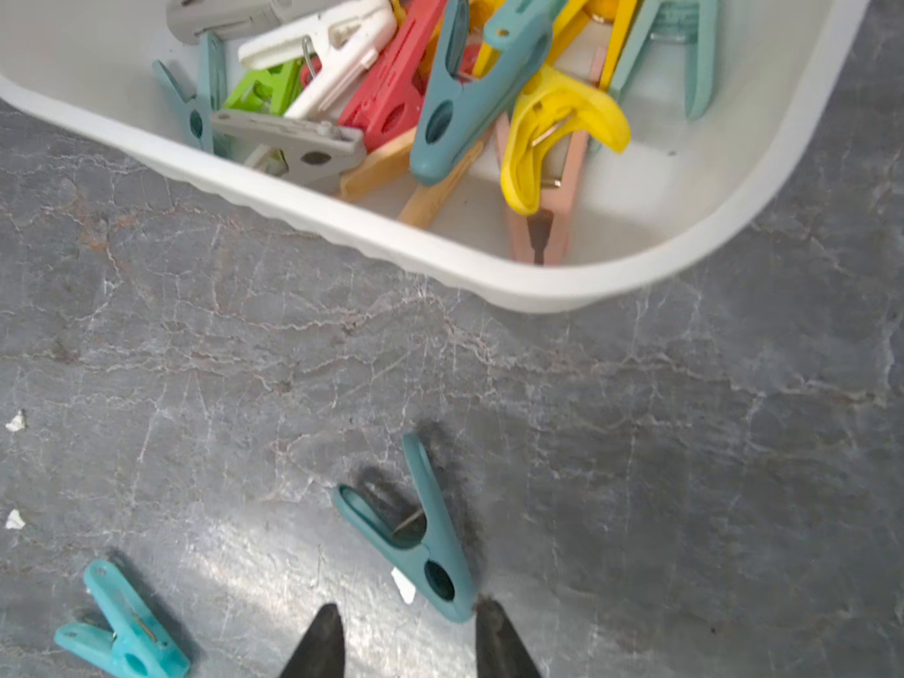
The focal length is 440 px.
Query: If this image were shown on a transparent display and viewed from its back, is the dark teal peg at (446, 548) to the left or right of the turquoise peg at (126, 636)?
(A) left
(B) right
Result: A
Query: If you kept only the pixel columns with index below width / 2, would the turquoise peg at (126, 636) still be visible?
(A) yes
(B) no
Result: A
